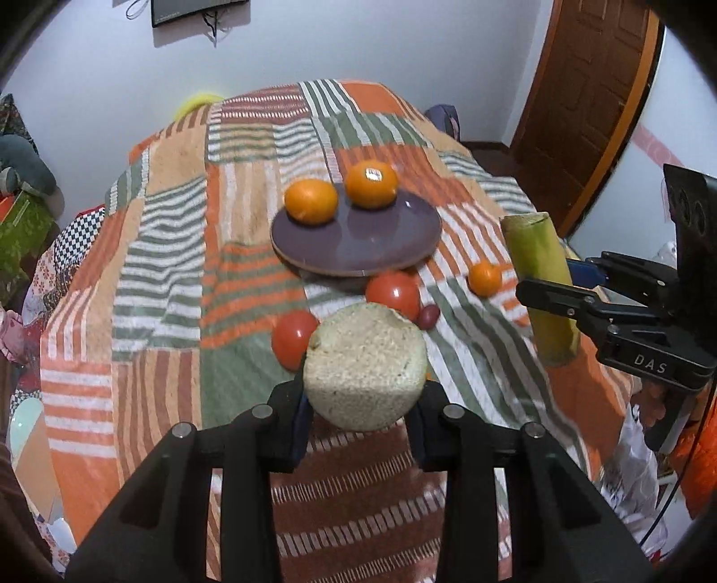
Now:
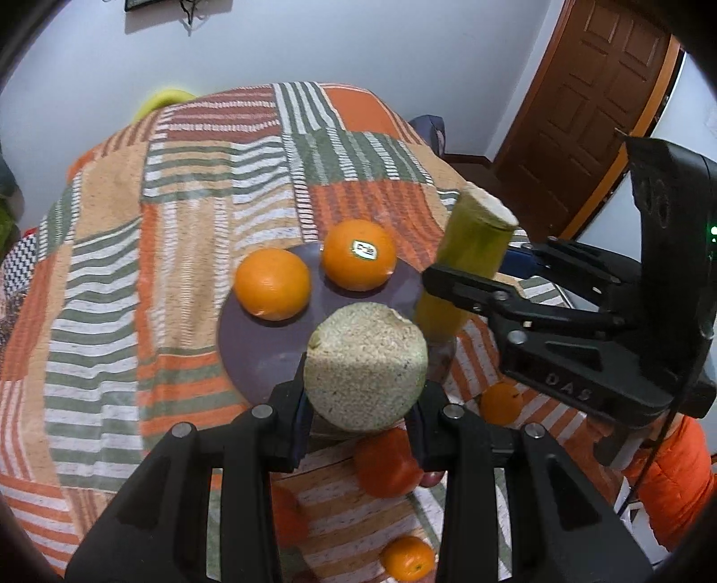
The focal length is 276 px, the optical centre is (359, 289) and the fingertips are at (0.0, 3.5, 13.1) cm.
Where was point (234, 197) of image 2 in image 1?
[278, 159]
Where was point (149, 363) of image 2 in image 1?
[216, 256]
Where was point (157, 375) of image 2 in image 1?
[222, 258]
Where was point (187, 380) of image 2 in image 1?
[246, 262]
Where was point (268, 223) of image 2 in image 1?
[305, 172]
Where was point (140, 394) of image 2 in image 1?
[205, 277]
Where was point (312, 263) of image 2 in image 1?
[339, 190]
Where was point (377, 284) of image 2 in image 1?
[387, 201]
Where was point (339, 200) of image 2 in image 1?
[358, 158]
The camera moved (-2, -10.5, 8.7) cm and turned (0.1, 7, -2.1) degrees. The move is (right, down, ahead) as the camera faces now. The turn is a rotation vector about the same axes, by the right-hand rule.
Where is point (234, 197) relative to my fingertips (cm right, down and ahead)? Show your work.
Same point in image 1: (278, 159)
Lens distortion: too large to triangulate
Depth by eye ≈ 29.7 cm
Right of the camera ≈ -15.3 cm
Down from the camera ≈ -11.2 cm
From the fingertips = (right, down, depth) - fingertips = (-15.3, -11.2, 29.7) - (0.0, 3.5, 13.1) = (-15.3, -14.7, 16.6) cm
Between the fingers? no
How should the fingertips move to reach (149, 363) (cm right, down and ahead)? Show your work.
Same point in image 1: (216, 256)
Lens distortion: too large to triangulate
Depth by eye ≈ 17.4 cm
Right of the camera ≈ -17.5 cm
Down from the camera ≈ 6.2 cm
From the fingertips = (right, down, depth) - fingertips = (-17.5, 6.2, 17.4) - (0.0, 3.5, 13.1) = (-17.5, 2.7, 4.3) cm
Between the fingers? no
